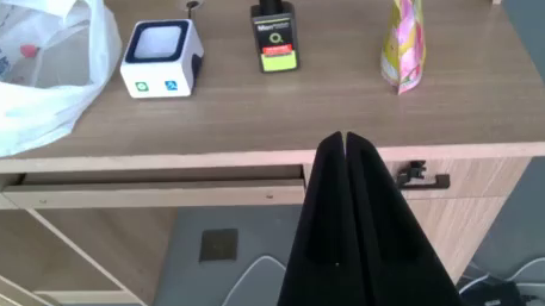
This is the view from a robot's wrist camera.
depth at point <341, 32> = 25.4 inches
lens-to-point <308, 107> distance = 21.8 inches
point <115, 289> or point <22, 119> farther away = point <115, 289>
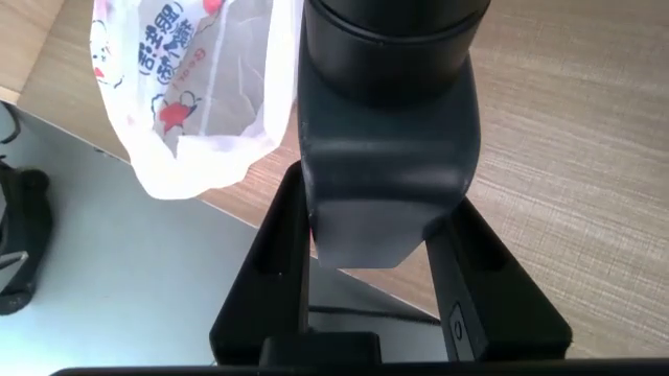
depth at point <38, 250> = 55.9 inches
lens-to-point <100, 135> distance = 18.6 inches
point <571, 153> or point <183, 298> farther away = point <183, 298>
